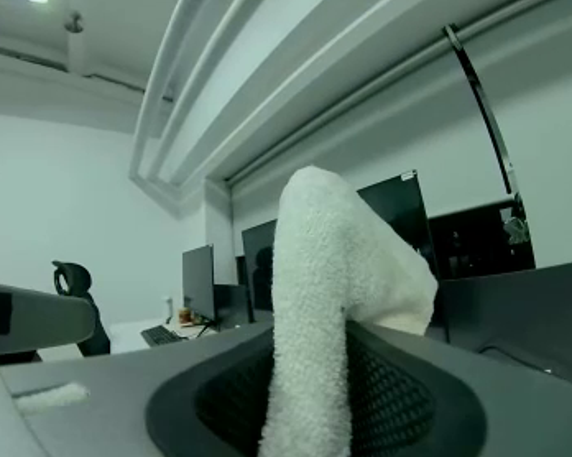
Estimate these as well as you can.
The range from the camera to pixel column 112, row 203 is 159.0 cm.
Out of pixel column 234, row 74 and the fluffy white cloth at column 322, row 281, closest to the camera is the fluffy white cloth at column 322, row 281.
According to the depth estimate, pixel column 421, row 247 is 30.4 cm from the camera.
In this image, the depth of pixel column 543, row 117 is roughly 33.4 cm.
